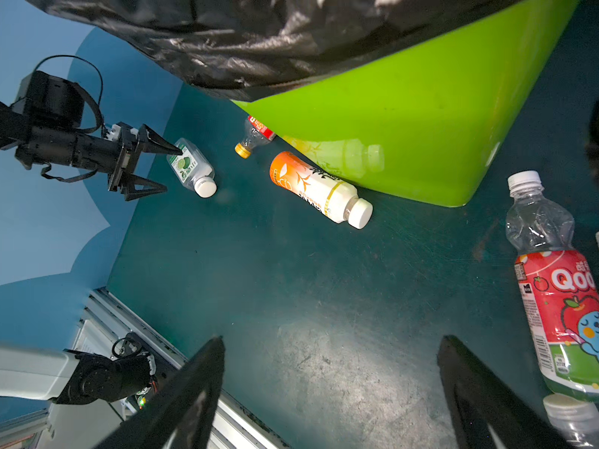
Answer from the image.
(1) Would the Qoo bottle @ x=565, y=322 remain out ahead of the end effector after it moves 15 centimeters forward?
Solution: no
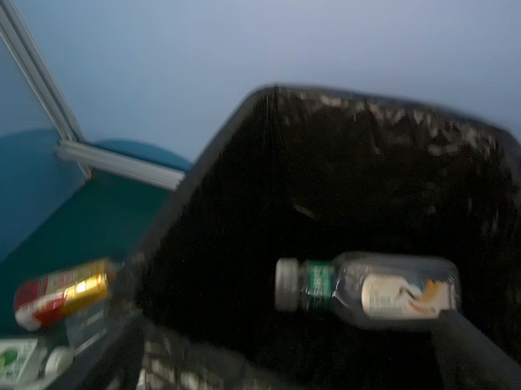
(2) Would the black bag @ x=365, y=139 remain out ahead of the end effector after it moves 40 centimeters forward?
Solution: no
